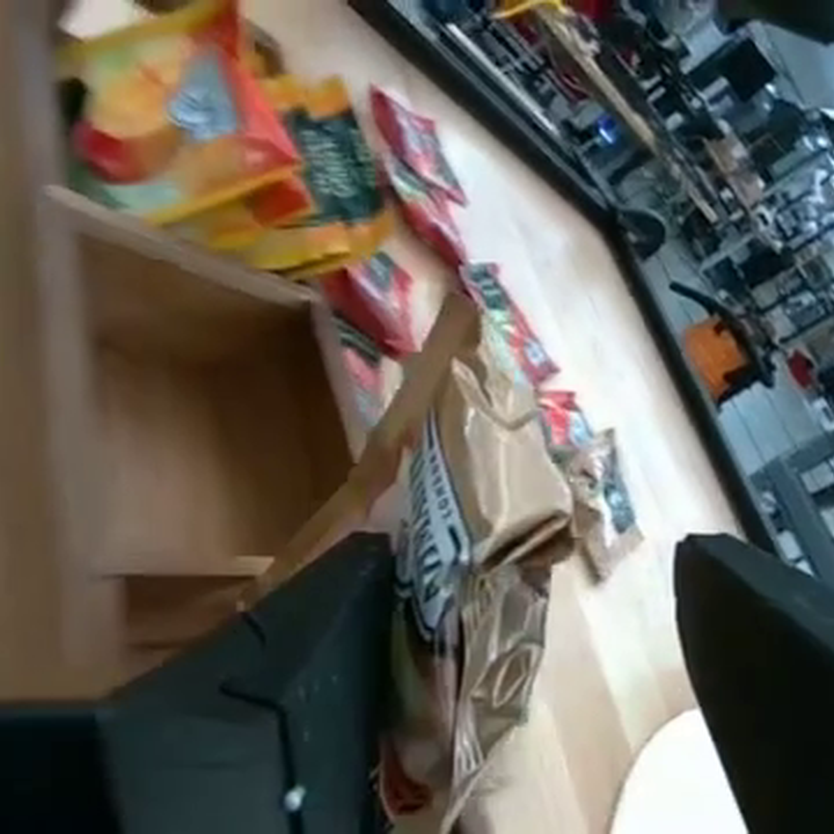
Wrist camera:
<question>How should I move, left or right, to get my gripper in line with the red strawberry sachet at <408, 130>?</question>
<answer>left</answer>
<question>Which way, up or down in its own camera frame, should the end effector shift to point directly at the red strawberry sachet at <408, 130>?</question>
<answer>up</answer>
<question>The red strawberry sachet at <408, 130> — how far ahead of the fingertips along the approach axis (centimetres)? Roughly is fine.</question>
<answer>38 cm</answer>
